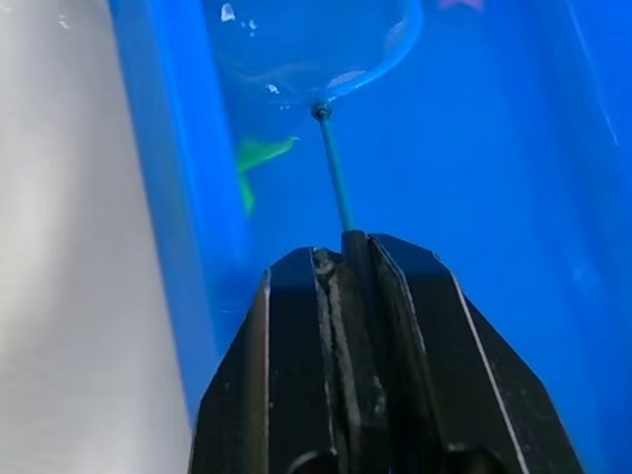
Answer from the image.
(1) Give me the range from the camera to the spot at [96, 413].
Solution: 16.5 centimeters.
(2) depth from camera for the spot at [177, 156]
Solution: 10.3 centimeters.
(3) please estimate depth for the spot at [212, 417]
Solution: 6.3 centimeters.
